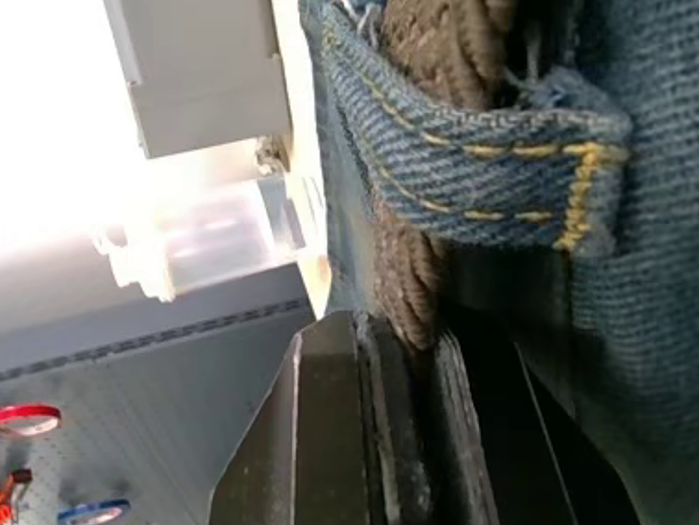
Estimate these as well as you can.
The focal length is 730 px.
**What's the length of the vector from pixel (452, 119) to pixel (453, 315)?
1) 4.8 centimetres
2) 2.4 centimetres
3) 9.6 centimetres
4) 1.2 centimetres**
2

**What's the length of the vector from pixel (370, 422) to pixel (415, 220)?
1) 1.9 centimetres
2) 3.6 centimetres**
1

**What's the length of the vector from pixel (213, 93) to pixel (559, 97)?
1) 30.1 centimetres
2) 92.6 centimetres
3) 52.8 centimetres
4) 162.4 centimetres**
3

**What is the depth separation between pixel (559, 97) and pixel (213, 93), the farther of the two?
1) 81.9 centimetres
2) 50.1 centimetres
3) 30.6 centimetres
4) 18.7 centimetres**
2

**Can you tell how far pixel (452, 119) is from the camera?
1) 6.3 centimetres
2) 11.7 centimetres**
1

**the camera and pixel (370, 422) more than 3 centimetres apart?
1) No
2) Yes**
2

